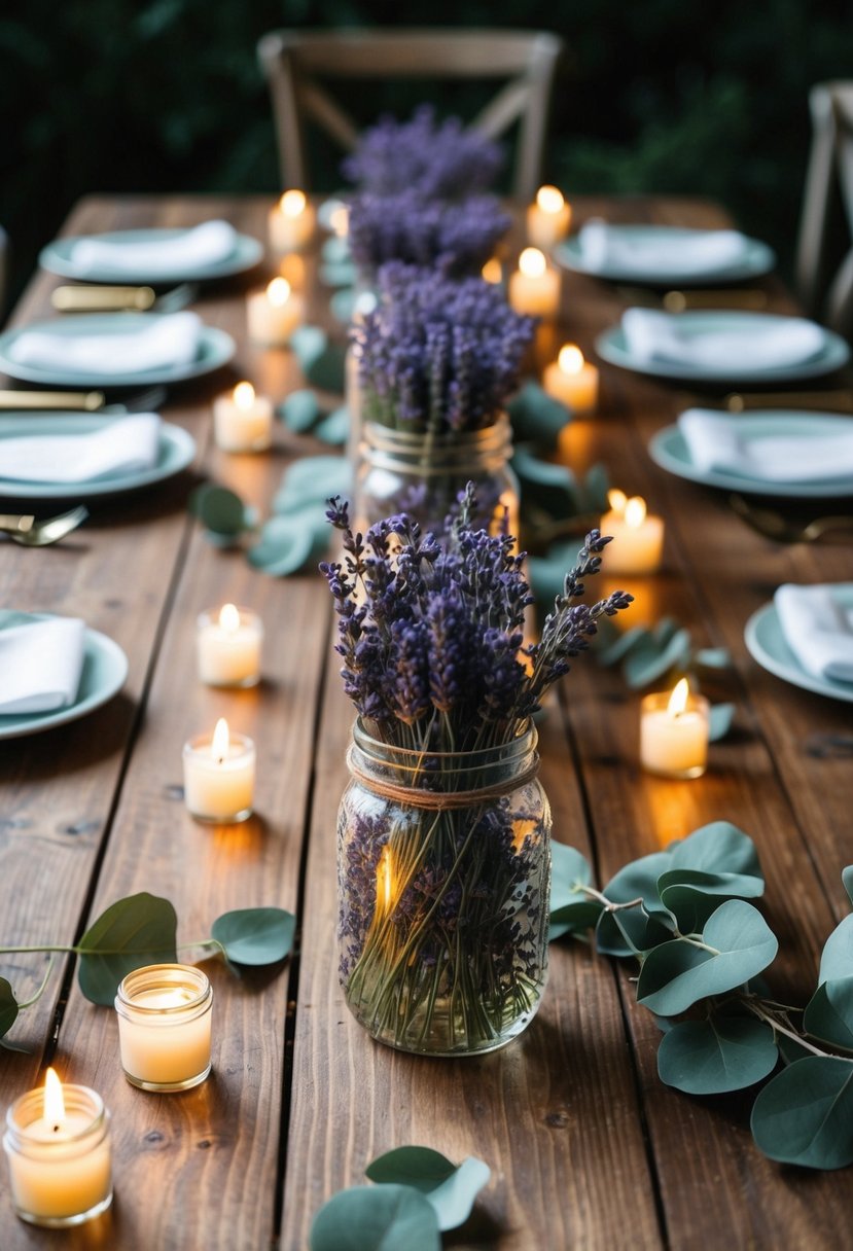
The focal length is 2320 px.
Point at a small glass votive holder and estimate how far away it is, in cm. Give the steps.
Position in the image: (166, 1027)
Edges: (164, 965), (164, 1093)
Apparent size = 1093 - 965 = 128 px
Physical size ≈ 6.8 cm
Distance = focal length · physical size / apparent size = 2320 · 6.8 / 128 = 123.2 cm
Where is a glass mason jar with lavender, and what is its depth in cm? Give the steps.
Position in the image: (442, 893)
Edges: (442, 753), (446, 1053)
Apparent size = √((446 - 442)² + (1053 - 753)²) = 300 px
Physical size ≈ 16.1 cm
Distance = focal length · physical size / apparent size = 2320 · 16.1 / 300 = 124.5 cm
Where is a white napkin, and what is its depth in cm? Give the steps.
Position in the image: (724, 342)
Edges: (625, 334), (822, 345)
Apparent size = √((822 - 625)² + (345 - 334)²) = 197 px
Physical size ≈ 18.8 cm
Distance = focal length · physical size / apparent size = 2320 · 18.8 / 197 = 221.4 cm
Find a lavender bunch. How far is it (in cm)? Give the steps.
Position in the image: (451, 631)
Edges: (335, 606), (578, 653)
Apparent size = √((578 - 335)² + (653 - 606)²) = 248 px
Physical size ≈ 13.2 cm
Distance = focal length · physical size / apparent size = 2320 · 13.2 / 248 = 123.5 cm
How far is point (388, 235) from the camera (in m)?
1.982
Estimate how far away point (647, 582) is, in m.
1.783
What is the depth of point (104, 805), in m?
1.459
